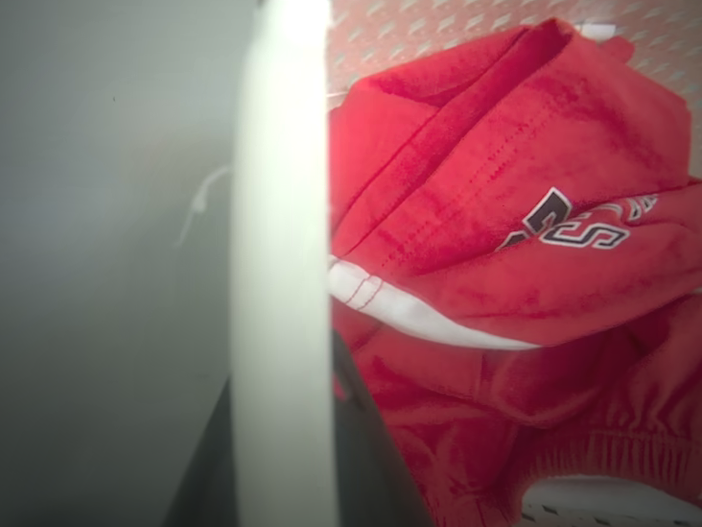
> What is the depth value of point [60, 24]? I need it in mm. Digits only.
301
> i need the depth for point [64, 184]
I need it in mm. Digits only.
296
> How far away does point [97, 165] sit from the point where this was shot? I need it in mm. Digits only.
298
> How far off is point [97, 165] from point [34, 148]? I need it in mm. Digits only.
44
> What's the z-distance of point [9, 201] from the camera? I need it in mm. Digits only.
287
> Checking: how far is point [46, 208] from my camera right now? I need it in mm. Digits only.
293
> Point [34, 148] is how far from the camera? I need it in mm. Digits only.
295
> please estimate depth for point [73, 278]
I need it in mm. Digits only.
290
